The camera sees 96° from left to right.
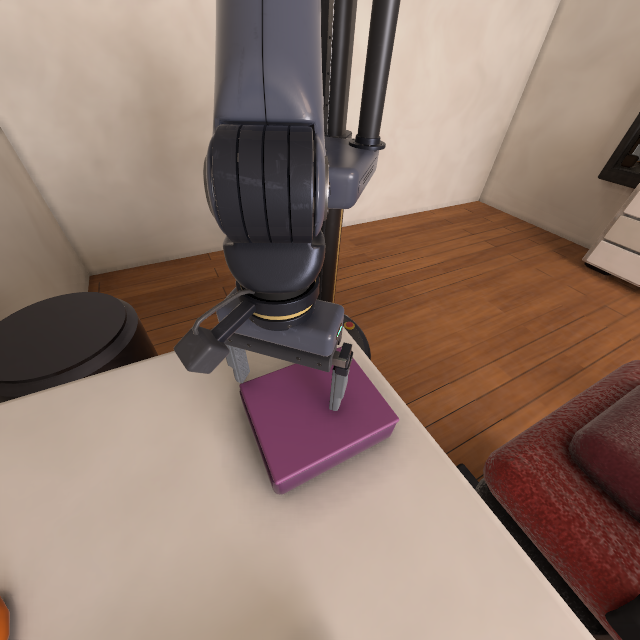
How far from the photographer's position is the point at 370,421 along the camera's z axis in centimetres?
33.3

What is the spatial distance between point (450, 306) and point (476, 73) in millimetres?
1943

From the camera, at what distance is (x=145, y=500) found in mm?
304

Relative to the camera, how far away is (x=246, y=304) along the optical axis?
221 mm

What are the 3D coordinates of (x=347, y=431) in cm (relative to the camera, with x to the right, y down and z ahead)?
(3.1, 12.5, 32.3)

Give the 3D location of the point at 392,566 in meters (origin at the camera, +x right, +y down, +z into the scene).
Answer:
(0.069, 0.234, 0.273)

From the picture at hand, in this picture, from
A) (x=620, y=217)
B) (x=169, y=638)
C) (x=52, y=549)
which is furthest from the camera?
(x=620, y=217)

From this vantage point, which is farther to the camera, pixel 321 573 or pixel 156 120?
pixel 156 120

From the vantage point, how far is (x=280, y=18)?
0.16 m

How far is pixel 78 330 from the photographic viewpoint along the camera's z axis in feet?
2.45

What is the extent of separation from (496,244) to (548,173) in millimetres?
863

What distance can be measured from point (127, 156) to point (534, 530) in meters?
2.20

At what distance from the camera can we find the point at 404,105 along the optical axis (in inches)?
84.68

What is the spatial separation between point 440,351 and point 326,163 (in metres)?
1.52

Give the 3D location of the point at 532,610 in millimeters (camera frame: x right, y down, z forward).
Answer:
(188, 258, 255)

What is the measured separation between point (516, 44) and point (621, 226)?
164.3 cm

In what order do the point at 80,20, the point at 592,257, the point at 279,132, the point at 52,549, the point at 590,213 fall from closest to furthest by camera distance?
the point at 279,132
the point at 52,549
the point at 80,20
the point at 592,257
the point at 590,213

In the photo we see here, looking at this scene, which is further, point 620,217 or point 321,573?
point 620,217

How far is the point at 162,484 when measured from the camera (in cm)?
31.6

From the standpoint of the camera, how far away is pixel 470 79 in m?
2.27

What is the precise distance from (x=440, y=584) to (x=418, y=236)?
2.56 metres

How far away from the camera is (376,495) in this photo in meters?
0.32

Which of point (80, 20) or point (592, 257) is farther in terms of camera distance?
point (592, 257)
